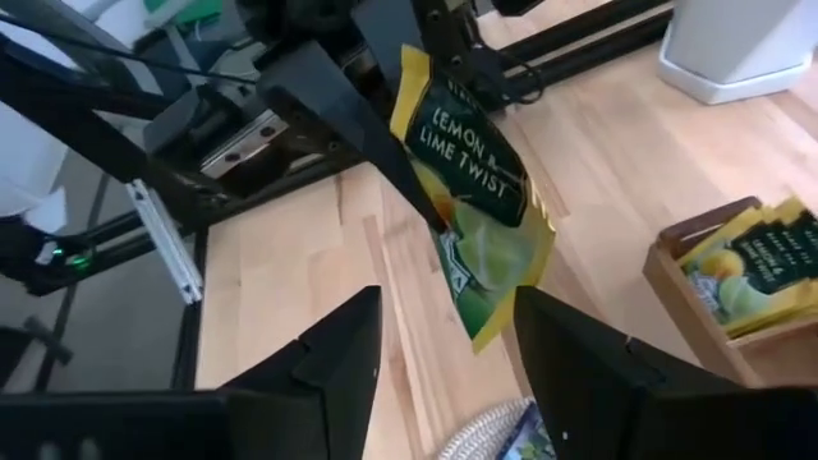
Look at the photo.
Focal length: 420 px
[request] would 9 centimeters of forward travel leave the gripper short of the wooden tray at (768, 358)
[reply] Yes.
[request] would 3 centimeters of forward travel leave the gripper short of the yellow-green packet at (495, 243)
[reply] No.
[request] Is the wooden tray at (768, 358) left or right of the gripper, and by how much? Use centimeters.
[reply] Right by 23.3 centimeters.
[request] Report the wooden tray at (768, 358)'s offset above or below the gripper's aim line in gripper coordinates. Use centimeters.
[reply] Down by 12.6 centimeters.
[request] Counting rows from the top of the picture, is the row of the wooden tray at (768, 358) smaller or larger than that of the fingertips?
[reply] Larger.
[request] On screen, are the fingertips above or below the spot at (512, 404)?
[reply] Above.
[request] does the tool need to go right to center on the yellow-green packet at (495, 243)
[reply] Yes.
